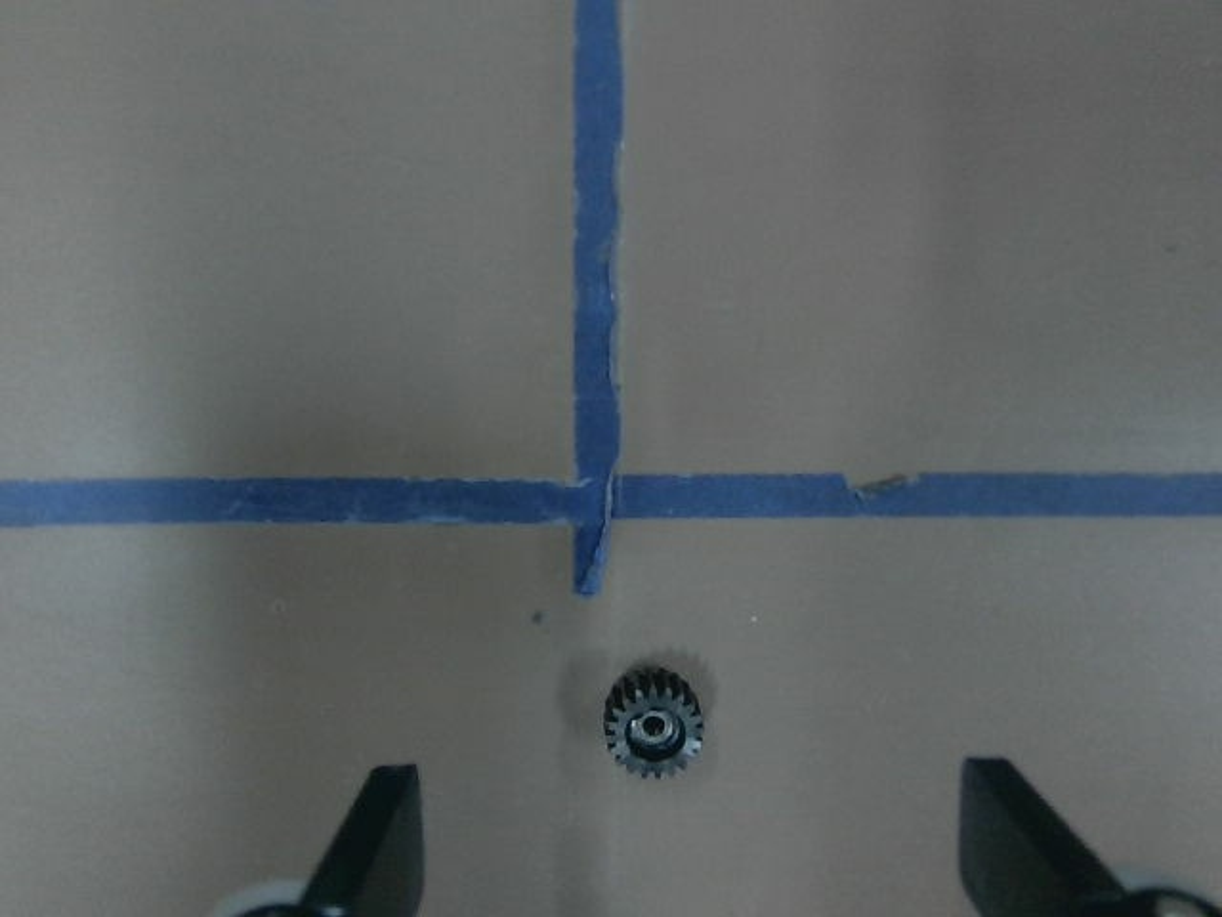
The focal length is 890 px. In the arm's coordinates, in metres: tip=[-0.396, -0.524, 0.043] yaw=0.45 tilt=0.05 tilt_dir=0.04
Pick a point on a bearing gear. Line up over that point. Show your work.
Bearing gear: pixel (653, 719)
Going straight down, the gripper lands at: (666, 701)
Gap right in the picture ≈ -0.003 m
Gap up in the picture ≈ -0.005 m
Picture right, in the arm's axes = (cos(yaw), sin(yaw)) = (cos(0.45), sin(0.45)) = (0.900, 0.435)
Picture up, in the arm's axes = (-sin(yaw), cos(yaw)) = (-0.435, 0.900)
Move = gap right × picture right + gap up × picture up = -0.003 × (0.900, 0.435) + (-0.005) × (-0.435, 0.900) = (-0.001, -0.006) m
Target = tip + move = (-0.396, -0.524) + (-0.001, -0.006) = (-0.397, -0.530) m
Length of the move = √((-0.001)² + (-0.006)²) = 0.006 m
Lined up before moving (within 0.02 m)? 0.006 < 0.02, so yes
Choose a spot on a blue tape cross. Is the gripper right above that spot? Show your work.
Blue tape cross: pixel (596, 501)
Going straight down, the gripper lands at: (666, 701)
Gap right in the picture ≈ -0.014 m
Gap up in the picture ≈ 0.045 m
Picture right, in the arm's axes = (cos(yaw), sin(yaw)) = (cos(0.45), sin(0.45)) = (0.900, 0.435)
Picture up, in the arm's axes = (-sin(yaw), cos(yaw)) = (-0.435, 0.900)
Move = gap right × picture right + gap up × picture up = -0.014 × (0.900, 0.435) + 0.045 × (-0.435, 0.900) = (-0.032, 0.034) m
Target = tip + move = (-0.396, -0.524) + (-0.032, 0.034) = (-0.428, -0.490) m
Length of the move = √((-0.032)² + 0.034²) = 0.047 m
Lined up (within 0.02 m)? 0.047 ≥ 0.02, so no
